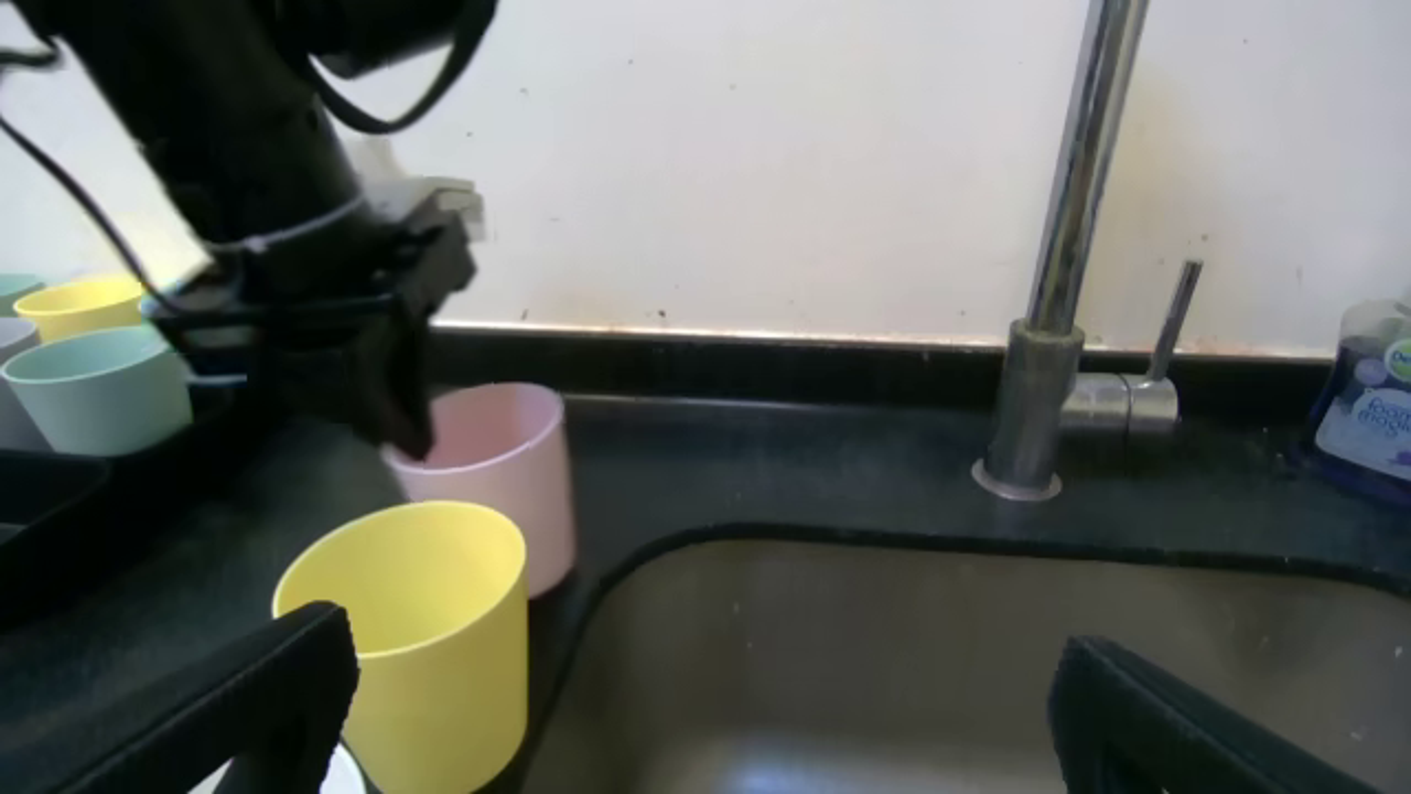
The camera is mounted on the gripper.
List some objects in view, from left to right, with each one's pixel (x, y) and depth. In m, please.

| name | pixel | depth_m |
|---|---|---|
| black dish rack | [69, 523] | 0.340 |
| yellow cup | [78, 307] | 0.497 |
| light green cup | [117, 391] | 0.374 |
| yellow cup | [433, 594] | 0.268 |
| sink | [717, 667] | 0.373 |
| metal faucet | [1041, 395] | 0.371 |
| dish soap bottle | [1359, 433] | 0.392 |

